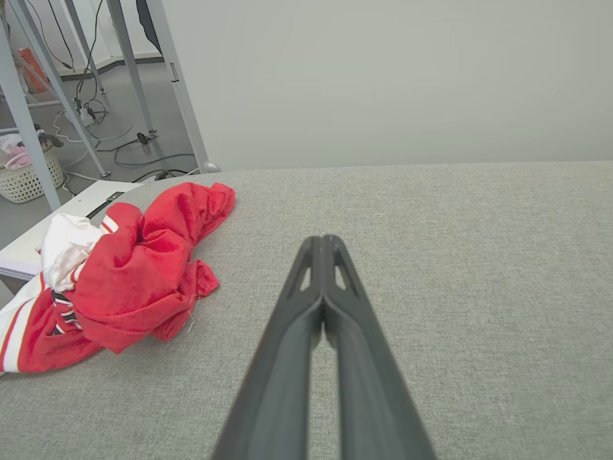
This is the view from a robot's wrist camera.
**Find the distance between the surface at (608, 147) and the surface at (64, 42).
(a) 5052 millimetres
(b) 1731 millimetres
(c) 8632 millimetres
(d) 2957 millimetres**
d

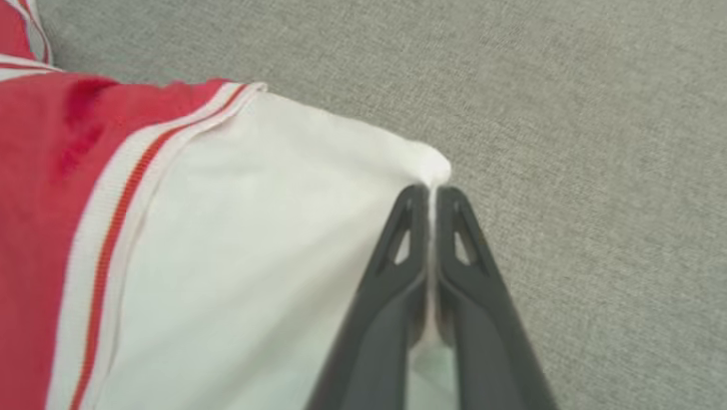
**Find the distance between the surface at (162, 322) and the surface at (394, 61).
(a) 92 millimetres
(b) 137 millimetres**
b

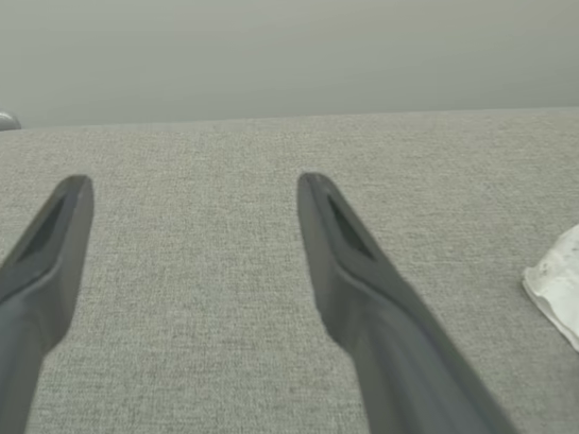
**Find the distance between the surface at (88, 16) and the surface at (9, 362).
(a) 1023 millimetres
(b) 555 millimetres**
b

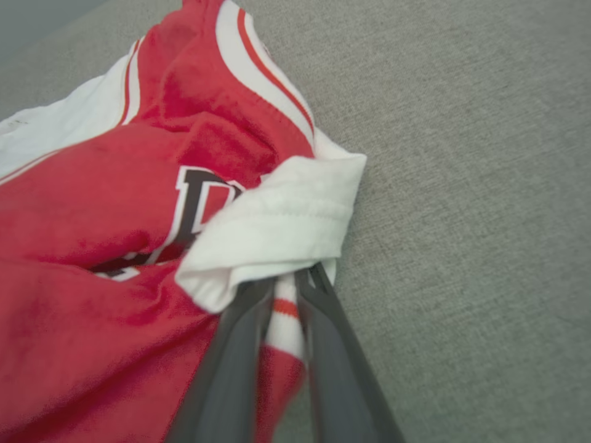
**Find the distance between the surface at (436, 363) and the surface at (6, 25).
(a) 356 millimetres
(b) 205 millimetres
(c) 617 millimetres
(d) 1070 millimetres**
c

